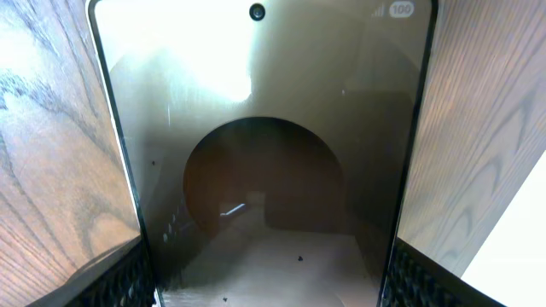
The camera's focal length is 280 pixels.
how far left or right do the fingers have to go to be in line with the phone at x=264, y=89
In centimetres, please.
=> left: 0.2
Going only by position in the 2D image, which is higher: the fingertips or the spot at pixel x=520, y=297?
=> the fingertips
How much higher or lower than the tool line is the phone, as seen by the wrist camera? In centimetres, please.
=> up: 5.4
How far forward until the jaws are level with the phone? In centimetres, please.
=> 0.6
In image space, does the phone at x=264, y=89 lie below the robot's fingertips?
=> no
